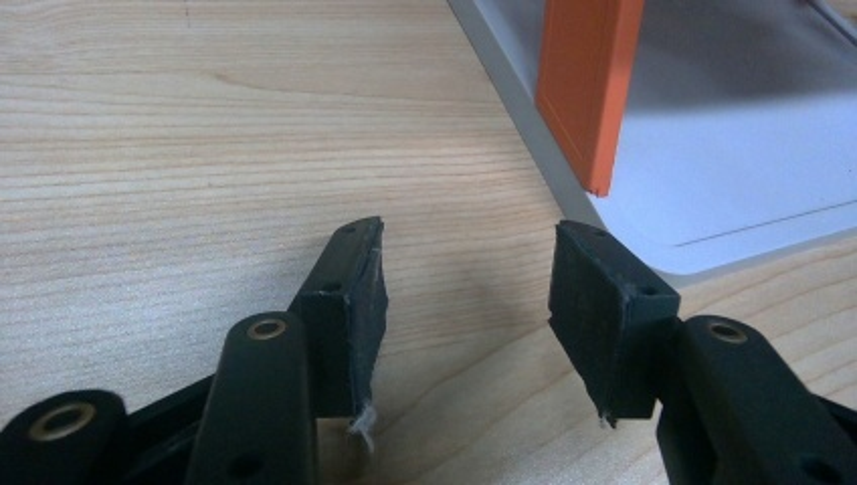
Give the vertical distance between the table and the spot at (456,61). about 0.0 inches
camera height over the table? about 4.0 inches
